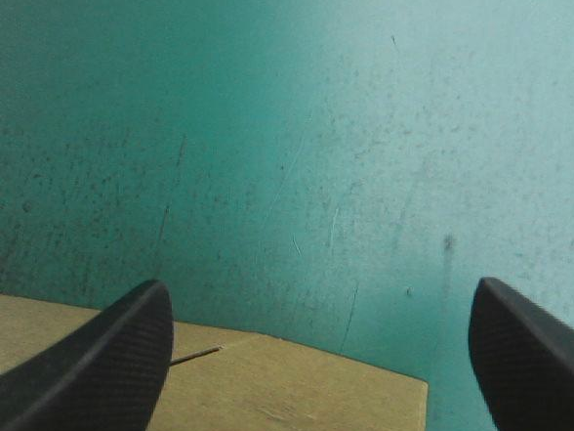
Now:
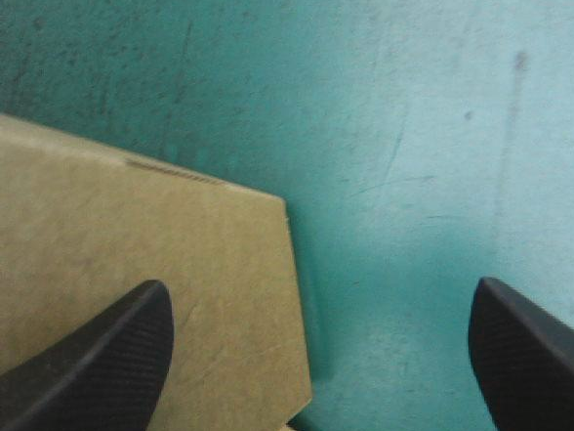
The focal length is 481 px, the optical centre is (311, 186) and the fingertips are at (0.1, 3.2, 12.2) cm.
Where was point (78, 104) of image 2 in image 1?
[62, 282]
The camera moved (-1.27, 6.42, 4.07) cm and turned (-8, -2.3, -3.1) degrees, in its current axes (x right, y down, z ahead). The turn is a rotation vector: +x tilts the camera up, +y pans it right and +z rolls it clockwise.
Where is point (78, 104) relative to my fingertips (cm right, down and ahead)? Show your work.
Same point in image 1: (62, 282)
Lens distortion: small
With the camera's turn undone = (62, 282) rotated by (8, 2.3, 3.1) degrees = (87, 200)
Disparity in y = 200 - 104 = 96 px
Pixels from centre = 200 - 186 = 14 px
Depth = (focal length * move down - pixels from centre * move ahead) / disparity = (481 * 6.42 - 14 * 4.07) / 96 = (3088.02 - 56.98) / 96 = 3031.04 / 96 = 31.6 cm
Right of the camera: about -15.1 cm
Down from the camera: about -5.3 cm
Offset = (right, down, depth) - fingertips = (-15.1, -5.3, 31.6) - (0.1, 3.2, 12.2) = (-15.2, -8.5, 19.4) cm
Between the fingers? no
